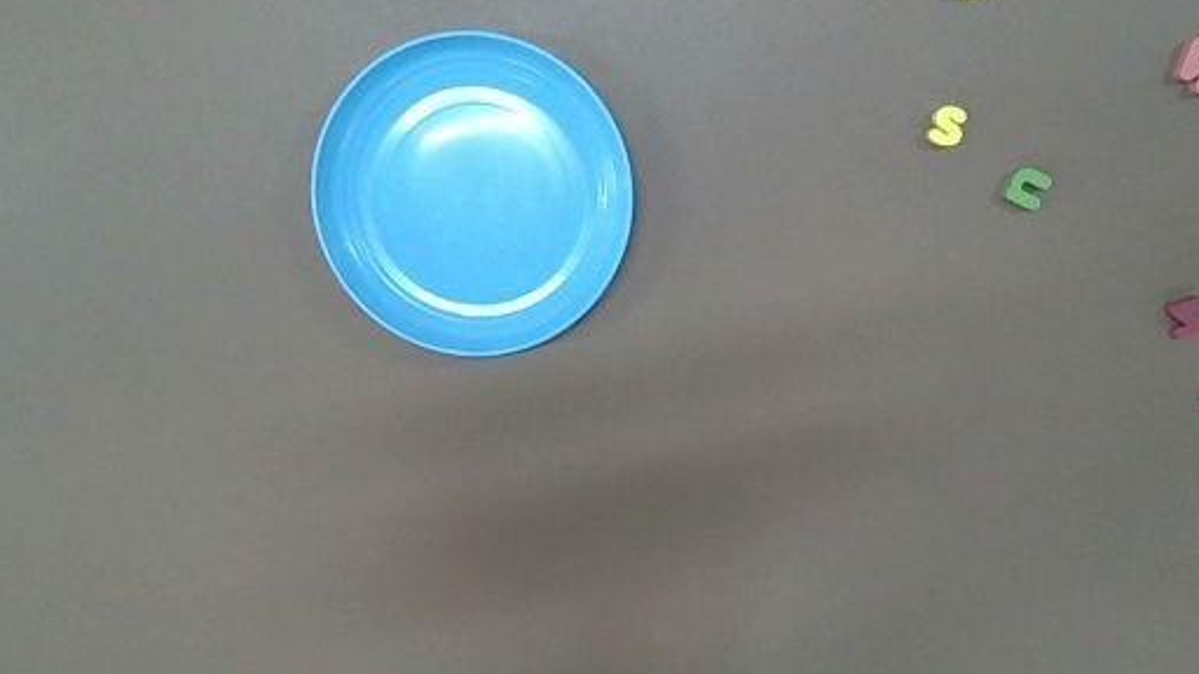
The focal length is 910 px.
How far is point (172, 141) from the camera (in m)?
0.57
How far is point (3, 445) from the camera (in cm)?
61.5
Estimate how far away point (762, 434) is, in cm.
61.6
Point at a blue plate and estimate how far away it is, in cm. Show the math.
Location: (469, 169)
Edge pixels: (473, 33), (473, 354)
Size in pixels = 354 − 33 = 321 px
Physical size ≈ 19.5 cm
Distance from the camera = focal length × physical size / size in pixels = 910 × 19.5 / 321 = 55.3 cm
